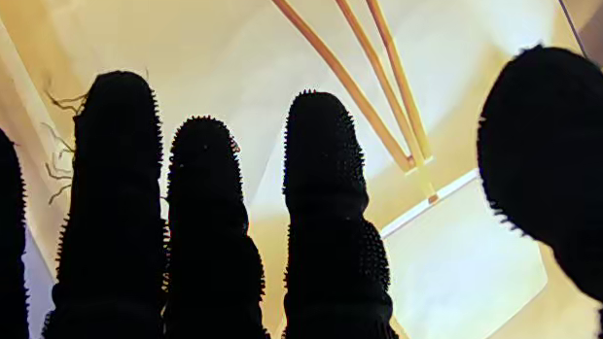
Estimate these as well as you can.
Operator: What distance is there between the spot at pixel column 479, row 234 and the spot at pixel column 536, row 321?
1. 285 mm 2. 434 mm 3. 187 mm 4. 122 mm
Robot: 4.
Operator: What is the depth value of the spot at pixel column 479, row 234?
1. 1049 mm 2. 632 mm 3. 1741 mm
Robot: 2.
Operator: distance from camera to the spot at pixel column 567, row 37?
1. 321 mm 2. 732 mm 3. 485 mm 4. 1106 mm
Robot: 2.
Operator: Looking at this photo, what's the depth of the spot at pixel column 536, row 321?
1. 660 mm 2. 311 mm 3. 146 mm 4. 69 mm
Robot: 1.
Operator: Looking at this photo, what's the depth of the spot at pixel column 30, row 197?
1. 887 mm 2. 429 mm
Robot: 2.
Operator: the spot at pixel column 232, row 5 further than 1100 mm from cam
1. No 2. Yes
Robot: 1.
